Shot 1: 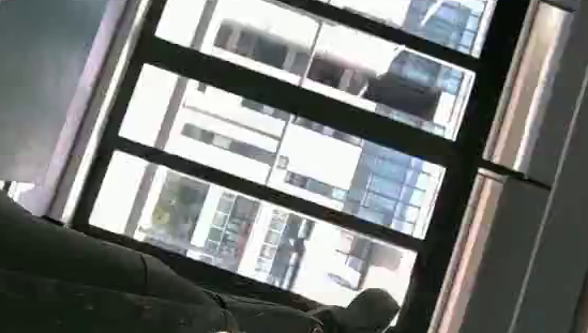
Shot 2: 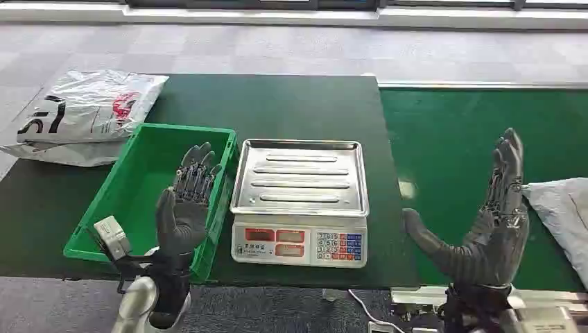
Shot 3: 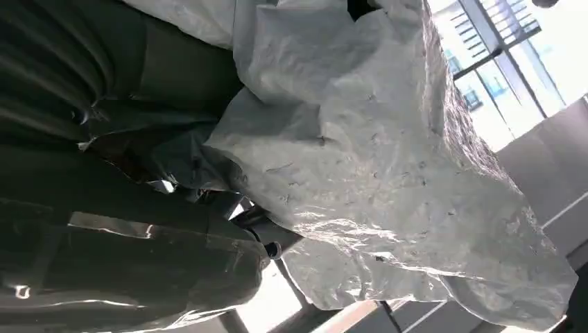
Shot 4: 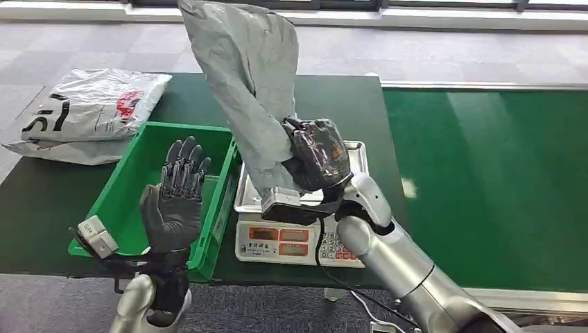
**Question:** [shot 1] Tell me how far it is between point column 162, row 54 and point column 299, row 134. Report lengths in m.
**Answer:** 1.00 m

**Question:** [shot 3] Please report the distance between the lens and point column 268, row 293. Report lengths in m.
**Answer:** 2.54 m

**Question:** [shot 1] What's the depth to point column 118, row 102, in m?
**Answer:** 2.93 m

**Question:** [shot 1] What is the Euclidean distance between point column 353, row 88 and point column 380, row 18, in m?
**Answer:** 0.45 m

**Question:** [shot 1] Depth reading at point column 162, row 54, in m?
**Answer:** 2.92 m

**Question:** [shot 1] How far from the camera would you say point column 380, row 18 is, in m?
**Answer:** 2.84 m

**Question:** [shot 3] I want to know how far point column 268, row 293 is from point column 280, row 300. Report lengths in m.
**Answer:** 0.12 m

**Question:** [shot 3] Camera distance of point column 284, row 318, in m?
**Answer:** 2.49 m

